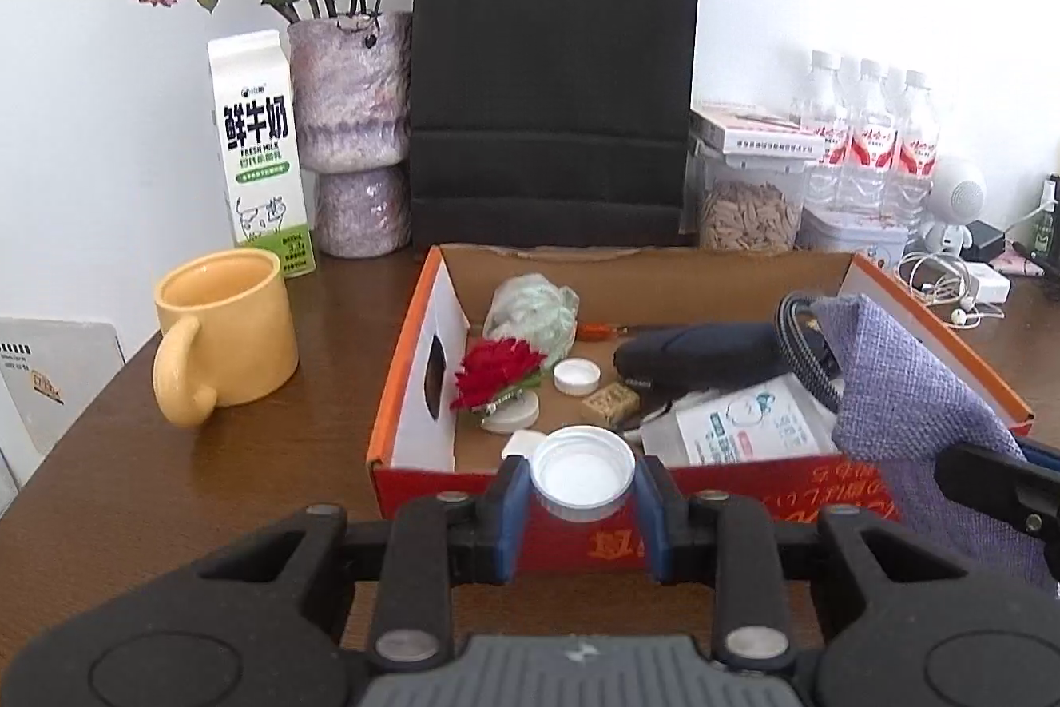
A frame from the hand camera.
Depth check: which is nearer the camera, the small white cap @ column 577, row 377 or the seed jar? The small white cap
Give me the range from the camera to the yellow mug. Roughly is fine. 323 millimetres
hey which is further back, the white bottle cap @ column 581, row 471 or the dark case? The dark case
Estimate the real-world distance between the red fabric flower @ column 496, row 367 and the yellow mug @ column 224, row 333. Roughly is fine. 175 millimetres
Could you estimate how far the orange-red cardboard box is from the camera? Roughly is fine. 215 millimetres
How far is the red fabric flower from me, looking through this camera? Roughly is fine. 328 millimetres
